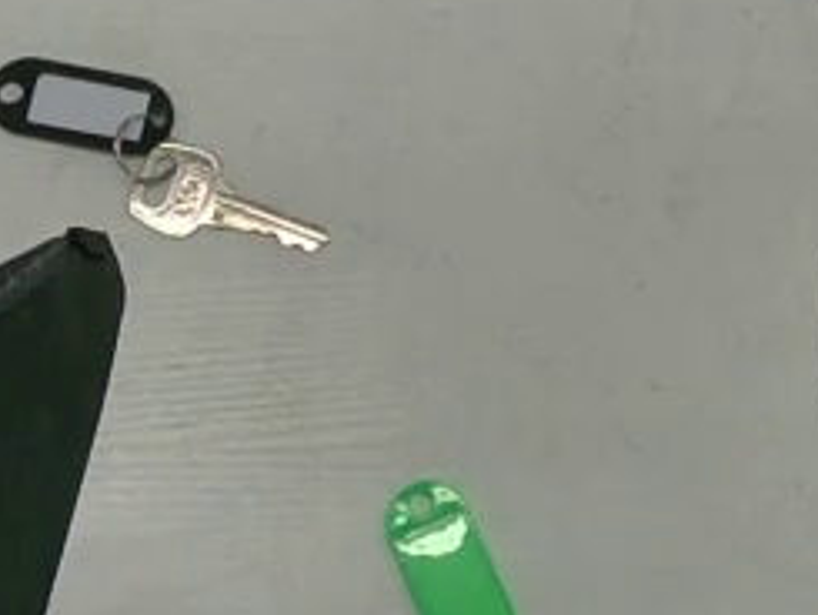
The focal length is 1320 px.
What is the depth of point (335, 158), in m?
0.364
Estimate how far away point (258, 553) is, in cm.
32.5
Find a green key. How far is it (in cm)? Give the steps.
Location: (462, 603)
Edges: (411, 593), (491, 559)
Size in pixels = sqrt((491 - 411)**2 + (593 - 559)**2) = 87 px
Real size ~ 2.2 cm
Depth = focal length * real size / size in pixels = 1320 * 2.2 / 87 = 33.4 cm
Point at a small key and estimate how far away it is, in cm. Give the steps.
Location: (178, 195)
Edges: (140, 171), (289, 246)
Size in pixels = sqrt((289 - 140)**2 + (246 - 171)**2) = 167 px
Real size ~ 4.4 cm
Depth = focal length * real size / size in pixels = 1320 * 4.4 / 167 = 34.8 cm
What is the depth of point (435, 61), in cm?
38.0
